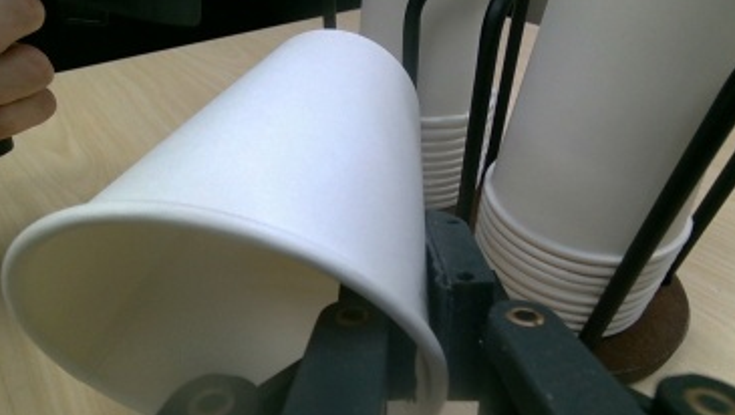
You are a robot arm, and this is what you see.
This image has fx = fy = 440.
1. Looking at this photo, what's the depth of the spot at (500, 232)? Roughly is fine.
7in.
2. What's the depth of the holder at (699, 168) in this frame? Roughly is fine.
4in.
